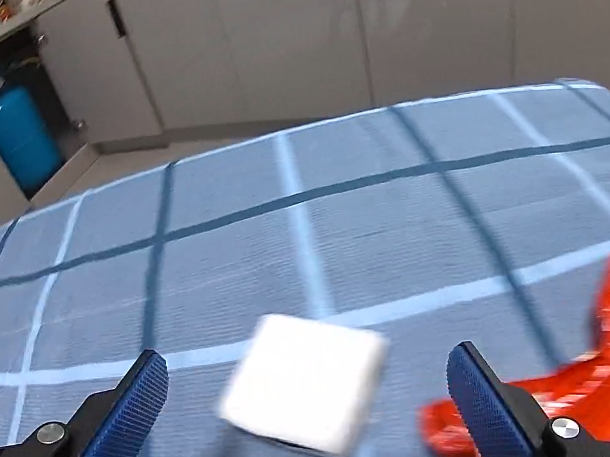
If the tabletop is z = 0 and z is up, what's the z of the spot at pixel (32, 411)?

Its height is 0.0 cm.

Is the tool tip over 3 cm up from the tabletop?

Yep.

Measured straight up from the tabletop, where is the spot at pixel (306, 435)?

It's 2.5 cm up.

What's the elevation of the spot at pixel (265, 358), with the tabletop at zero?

Its height is 2.6 cm.

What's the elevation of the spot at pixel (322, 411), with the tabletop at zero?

It's 2.6 cm up.

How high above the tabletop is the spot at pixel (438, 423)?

Its height is 1.8 cm.

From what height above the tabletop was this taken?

The camera is at 17.1 cm.

